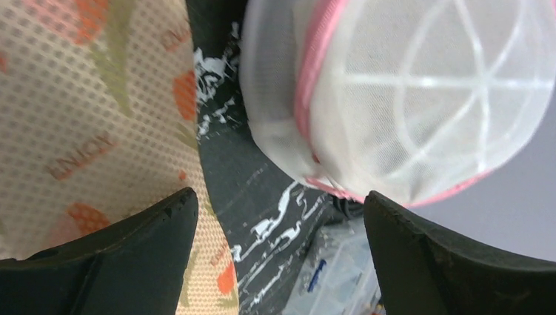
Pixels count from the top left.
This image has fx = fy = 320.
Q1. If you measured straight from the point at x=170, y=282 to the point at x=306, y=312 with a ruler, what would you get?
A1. 25.1 centimetres

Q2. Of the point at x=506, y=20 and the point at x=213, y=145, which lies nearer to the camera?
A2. the point at x=506, y=20

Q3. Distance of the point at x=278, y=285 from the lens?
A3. 31.8 centimetres

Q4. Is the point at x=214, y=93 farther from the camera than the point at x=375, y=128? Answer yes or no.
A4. yes

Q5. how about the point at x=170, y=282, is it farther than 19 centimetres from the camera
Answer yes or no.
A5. no

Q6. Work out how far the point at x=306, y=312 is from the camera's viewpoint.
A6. 32.8 centimetres

